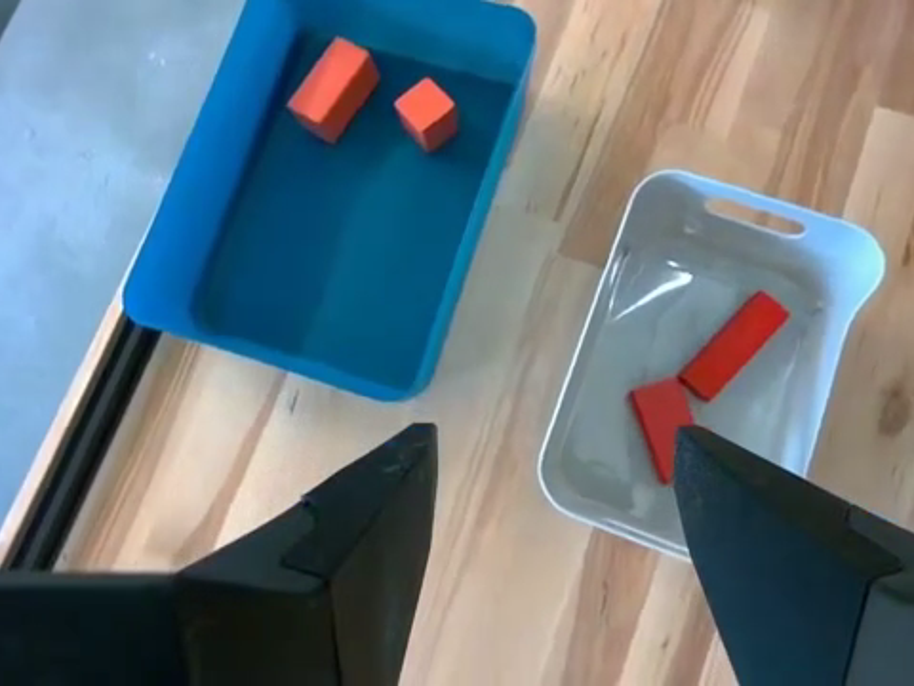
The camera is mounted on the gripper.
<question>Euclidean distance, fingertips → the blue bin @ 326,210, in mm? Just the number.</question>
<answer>365</answer>
